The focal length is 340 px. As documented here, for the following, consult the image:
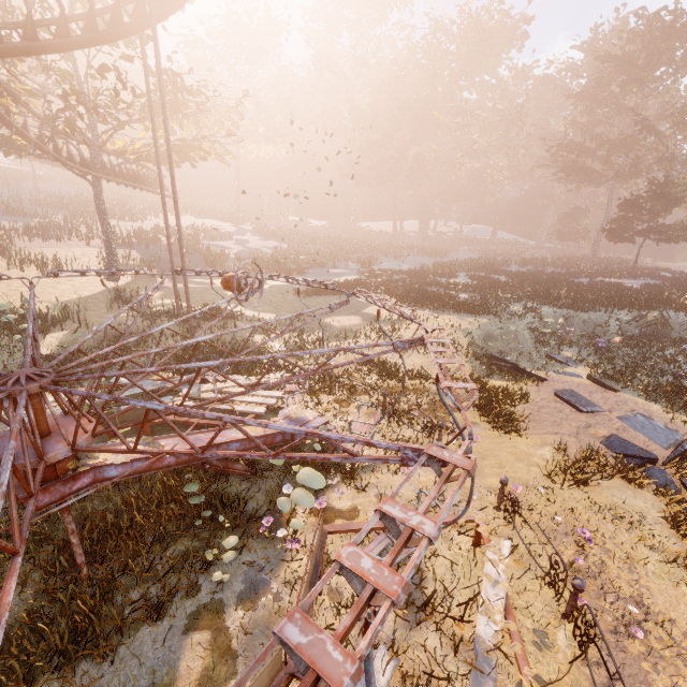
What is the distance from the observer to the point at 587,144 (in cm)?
5412

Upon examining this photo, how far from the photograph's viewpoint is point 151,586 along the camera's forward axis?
5168mm

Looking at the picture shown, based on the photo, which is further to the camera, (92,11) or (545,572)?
(92,11)

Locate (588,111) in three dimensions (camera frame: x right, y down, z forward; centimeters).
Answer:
(3287, -3114, 4603)

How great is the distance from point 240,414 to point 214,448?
3432mm

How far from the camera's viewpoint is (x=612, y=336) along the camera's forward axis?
18.1 metres

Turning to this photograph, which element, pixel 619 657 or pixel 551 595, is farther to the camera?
pixel 551 595

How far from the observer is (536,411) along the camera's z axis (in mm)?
11008

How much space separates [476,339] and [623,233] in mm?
29405

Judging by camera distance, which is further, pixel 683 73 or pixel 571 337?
pixel 683 73

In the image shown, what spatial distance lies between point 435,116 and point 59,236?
50.0m

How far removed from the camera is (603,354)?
1548 centimetres

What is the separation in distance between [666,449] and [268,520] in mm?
10530

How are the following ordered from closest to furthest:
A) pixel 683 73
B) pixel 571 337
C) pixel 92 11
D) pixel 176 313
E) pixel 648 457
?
pixel 648 457
pixel 92 11
pixel 176 313
pixel 571 337
pixel 683 73

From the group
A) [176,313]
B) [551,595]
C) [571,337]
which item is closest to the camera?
[551,595]

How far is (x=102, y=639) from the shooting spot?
14.3 ft

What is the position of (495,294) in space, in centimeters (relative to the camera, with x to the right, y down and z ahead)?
(1032, -332, 2334)

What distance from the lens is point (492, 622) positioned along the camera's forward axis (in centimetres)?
414

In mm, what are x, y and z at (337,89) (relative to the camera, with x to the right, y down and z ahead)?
(-903, -38824, 52531)

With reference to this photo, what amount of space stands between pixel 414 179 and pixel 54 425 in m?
57.2

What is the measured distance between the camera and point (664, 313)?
1989 centimetres

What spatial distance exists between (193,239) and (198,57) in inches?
1248

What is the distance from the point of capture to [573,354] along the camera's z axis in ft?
52.6
